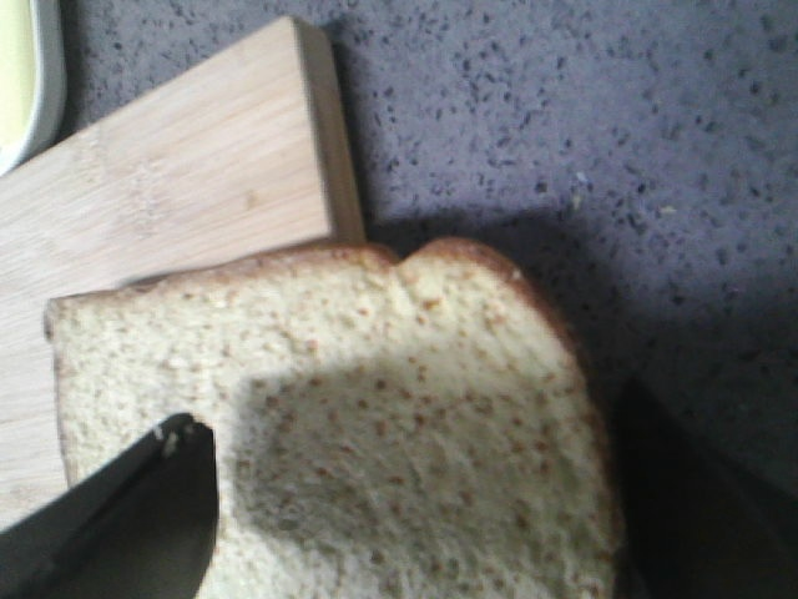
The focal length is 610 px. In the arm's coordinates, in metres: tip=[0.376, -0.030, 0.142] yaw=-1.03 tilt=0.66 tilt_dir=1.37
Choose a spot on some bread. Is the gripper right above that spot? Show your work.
Bread: pixel (375, 426)
Spot straight below the gripper: (410, 453)
Gap right in the picture ≈ -0.008 m
Gap up in the picture ≈ 0.005 m
Picture right, in the arm's axes = (cos(yaw), sin(yaw)) = (cos(-1.03), sin(-1.03)) = (0.515, -0.857)
Picture up, in the arm's axes = (-sin(yaw), cos(yaw)) = (0.857, 0.515)
Move = gap right × picture right + gap up × picture up = -0.008 × (0.515, -0.857) + 0.005 × (0.857, 0.515) = (0.000, 0.009) m
Target = tip + move = (0.376, -0.030) + (0.000, 0.009) = (0.376, -0.021) m
Length of the move = √(0.000² + 0.009²) = 0.009 m
Lined up (within 0.02 m)? 0.009 < 0.02, so yes
